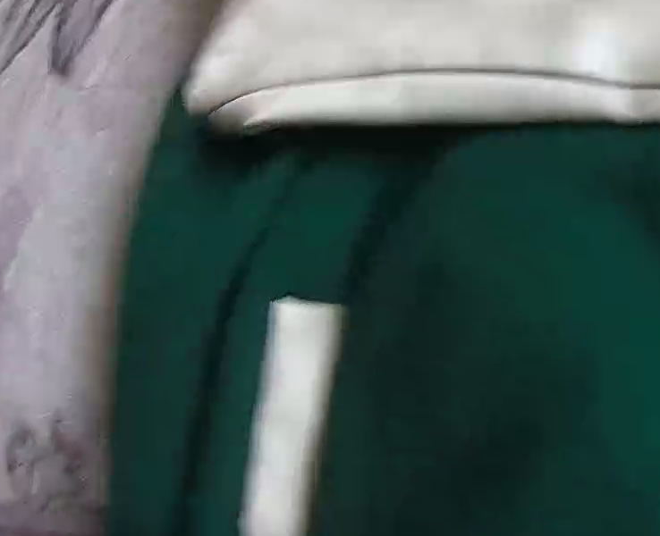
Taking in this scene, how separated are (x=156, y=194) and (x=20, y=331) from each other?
114 millimetres

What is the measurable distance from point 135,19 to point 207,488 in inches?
9.95

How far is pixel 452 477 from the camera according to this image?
0.425ft

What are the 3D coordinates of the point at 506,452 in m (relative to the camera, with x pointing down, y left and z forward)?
(0.045, -0.043, 0.125)

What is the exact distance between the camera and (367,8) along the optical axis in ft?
0.587

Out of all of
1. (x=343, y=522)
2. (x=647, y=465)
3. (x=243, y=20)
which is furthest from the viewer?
(x=243, y=20)

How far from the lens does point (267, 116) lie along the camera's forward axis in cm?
18.6

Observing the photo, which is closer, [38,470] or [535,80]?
[535,80]

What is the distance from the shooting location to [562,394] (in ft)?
0.403

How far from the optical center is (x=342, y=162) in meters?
0.183

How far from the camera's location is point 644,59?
137mm

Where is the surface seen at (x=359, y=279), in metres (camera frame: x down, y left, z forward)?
(0.003, -0.009, 0.167)

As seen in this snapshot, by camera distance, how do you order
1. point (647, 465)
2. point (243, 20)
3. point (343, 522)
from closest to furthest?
point (647, 465)
point (343, 522)
point (243, 20)

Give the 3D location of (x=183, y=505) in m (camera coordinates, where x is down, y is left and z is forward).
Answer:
(0.073, 0.051, 0.163)

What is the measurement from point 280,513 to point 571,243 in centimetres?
11.5

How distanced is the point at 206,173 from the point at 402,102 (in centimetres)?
8.0

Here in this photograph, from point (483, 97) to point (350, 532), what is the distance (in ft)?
0.436

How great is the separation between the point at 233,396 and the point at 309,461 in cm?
3.2

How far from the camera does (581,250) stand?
0.136m

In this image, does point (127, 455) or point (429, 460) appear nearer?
point (429, 460)

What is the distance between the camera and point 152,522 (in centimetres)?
16.5

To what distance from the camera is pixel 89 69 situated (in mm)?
285

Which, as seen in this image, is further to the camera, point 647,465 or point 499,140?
point 499,140
